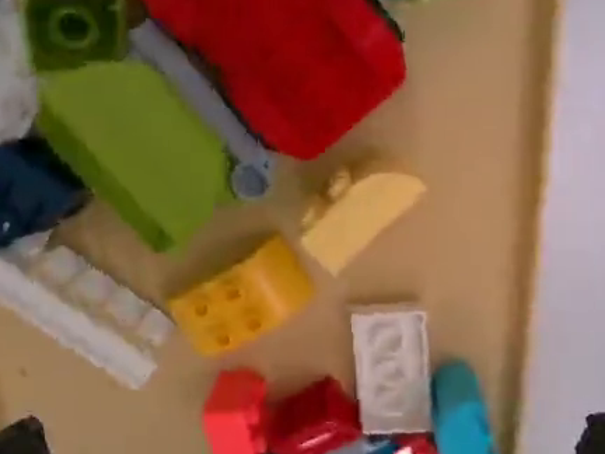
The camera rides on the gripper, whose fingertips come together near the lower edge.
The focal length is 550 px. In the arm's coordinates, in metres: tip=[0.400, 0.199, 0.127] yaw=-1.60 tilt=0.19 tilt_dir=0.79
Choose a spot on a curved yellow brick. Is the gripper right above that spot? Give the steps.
Curved yellow brick: pixel (240, 299)
Where the gripper would land: (359, 241)
Error right in the picture ≈ -0.049 m
Error up in the picture ≈ -0.030 m
Picture right, in the arm's axes = (cos(yaw), sin(yaw)) = (cos(-1.60), sin(-1.60)) = (-0.029, -1.000)
Picture up, in the arm's axes = (-sin(yaw), cos(yaw)) = (1.000, -0.029)
Move = error right × picture right + error up × picture up = -0.049 × (-0.029, -1.000) + (-0.030) × (1.000, -0.029) = (-0.029, 0.050) m
Goal = tip + move = (0.400, 0.199) + (-0.029, 0.050) = (0.371, 0.249) m
Distance to move = √((-0.029)² + 0.050²) = 0.058 m
Lined up (within 0.02 m)? 0.058 ≥ 0.02, so no
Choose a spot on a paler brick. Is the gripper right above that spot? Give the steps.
Paler brick: pixel (362, 216)
Where the gripper would land: (359, 241)
Error right in the picture ≈ 0.002 m
Error up in the picture ≈ 0.010 m
Picture right, in the arm's axes = (cos(yaw), sin(yaw)) = (cos(-1.60), sin(-1.60)) = (-0.029, -1.000)
Picture up, in the arm's axes = (-sin(yaw), cos(yaw)) = (1.000, -0.029)
Move = error right × picture right + error up × picture up = 0.002 × (-0.029, -1.000) + 0.010 × (1.000, -0.029) = (0.010, -0.002) m
Goal = tip + move = (0.400, 0.199) + (0.010, -0.002) = (0.410, 0.197) m
Distance to move = √(0.010² + (-0.002)²) = 0.010 m
Lined up (within 0.02 m)? 0.010 < 0.02, so yes
